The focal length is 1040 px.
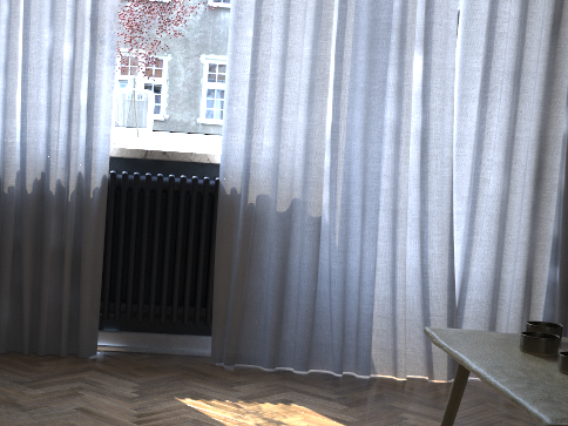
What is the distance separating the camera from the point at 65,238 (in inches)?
157

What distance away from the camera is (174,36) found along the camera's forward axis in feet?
14.5

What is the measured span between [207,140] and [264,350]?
0.94 meters

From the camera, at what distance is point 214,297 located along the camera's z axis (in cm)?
414

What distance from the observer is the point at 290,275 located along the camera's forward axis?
415cm

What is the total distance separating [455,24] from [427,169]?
1.88 feet

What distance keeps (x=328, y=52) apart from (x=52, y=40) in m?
1.05

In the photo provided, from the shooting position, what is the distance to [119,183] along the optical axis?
4099 mm

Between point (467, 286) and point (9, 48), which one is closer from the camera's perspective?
point (9, 48)

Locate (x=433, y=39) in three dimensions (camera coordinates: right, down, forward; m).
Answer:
(0.56, -0.66, 4.08)

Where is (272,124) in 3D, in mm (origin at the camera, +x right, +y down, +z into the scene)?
(-46, -342, 4099)

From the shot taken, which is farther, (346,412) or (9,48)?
(9,48)

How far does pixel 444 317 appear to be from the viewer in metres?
4.17

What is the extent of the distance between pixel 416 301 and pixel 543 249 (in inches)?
21.3

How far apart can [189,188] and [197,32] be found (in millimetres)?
719

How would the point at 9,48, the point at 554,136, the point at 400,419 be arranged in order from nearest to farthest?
the point at 400,419 → the point at 9,48 → the point at 554,136

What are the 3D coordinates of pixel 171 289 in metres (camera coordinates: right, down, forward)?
(-0.46, 0.32, 4.27)

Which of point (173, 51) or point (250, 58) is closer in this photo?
point (250, 58)

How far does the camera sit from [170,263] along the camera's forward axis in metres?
4.27

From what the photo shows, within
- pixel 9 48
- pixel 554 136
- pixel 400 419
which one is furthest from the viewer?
pixel 554 136

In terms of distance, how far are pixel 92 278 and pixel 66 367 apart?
376 mm

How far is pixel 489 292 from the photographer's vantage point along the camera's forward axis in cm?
426

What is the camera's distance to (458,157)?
4186 millimetres
